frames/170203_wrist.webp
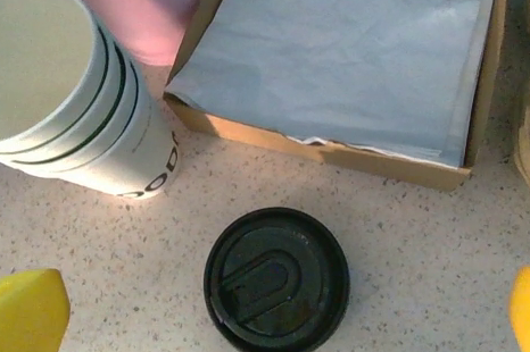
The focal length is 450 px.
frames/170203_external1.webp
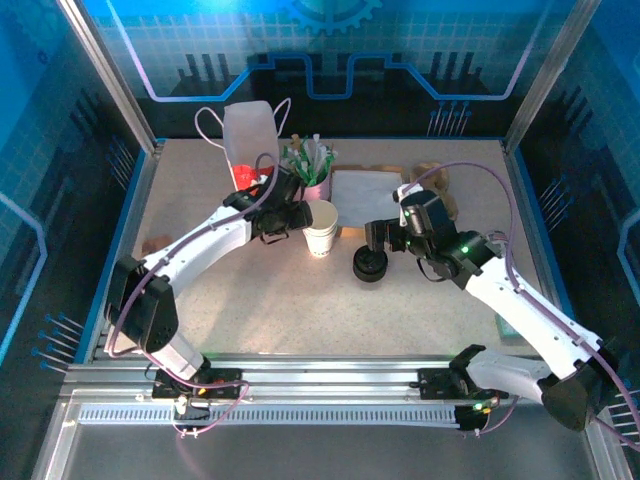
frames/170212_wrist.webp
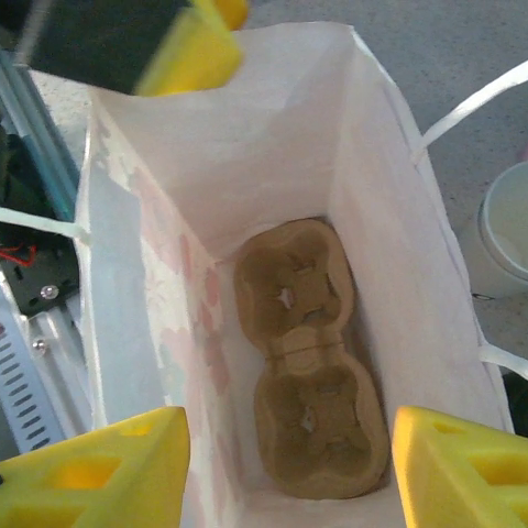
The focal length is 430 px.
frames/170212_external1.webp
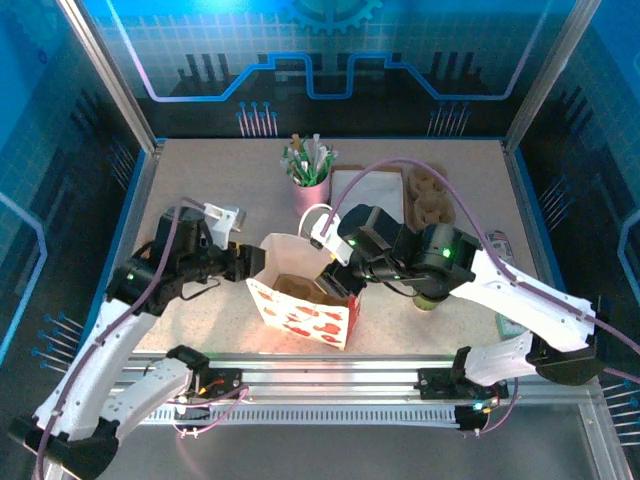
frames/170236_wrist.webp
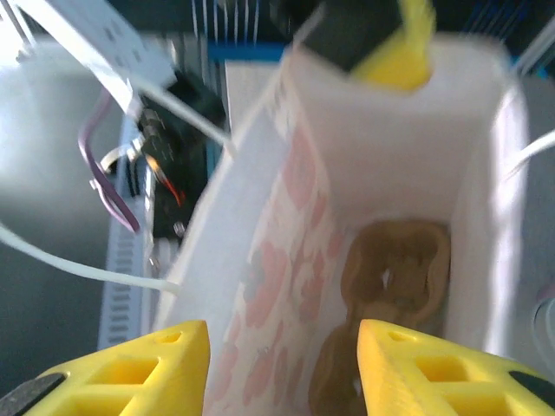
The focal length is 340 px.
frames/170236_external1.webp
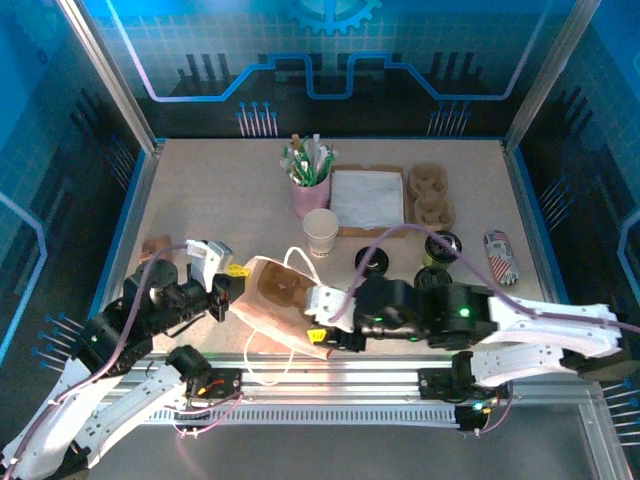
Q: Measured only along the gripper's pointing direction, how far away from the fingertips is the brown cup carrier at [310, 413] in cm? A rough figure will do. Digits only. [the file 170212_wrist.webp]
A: 21
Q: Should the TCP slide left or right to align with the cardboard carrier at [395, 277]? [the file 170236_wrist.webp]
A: right
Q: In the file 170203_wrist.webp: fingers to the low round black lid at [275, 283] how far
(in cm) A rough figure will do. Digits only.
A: 18
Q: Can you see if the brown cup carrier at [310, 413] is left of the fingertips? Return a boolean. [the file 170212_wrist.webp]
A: false
